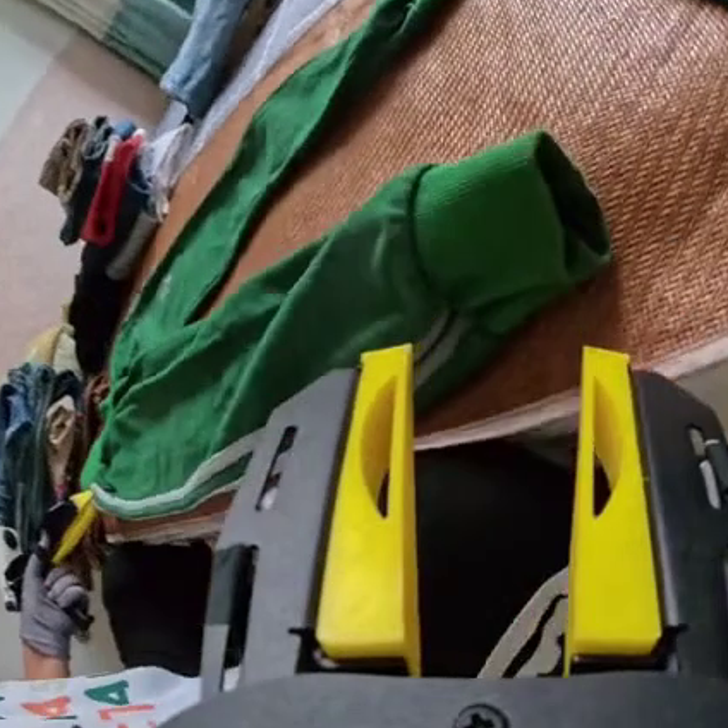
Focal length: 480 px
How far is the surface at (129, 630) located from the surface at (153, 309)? Roughly 0.549 m.
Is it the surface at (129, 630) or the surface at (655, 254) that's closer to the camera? The surface at (655, 254).
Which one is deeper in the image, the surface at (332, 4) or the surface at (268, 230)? The surface at (332, 4).
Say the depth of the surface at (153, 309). Roughly 0.833 m.
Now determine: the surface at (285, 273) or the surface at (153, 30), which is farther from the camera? The surface at (153, 30).
